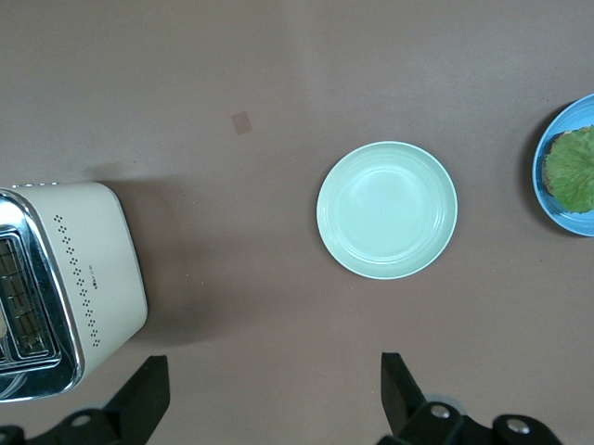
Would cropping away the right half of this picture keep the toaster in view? Yes
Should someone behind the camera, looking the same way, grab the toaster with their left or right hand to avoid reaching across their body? Left
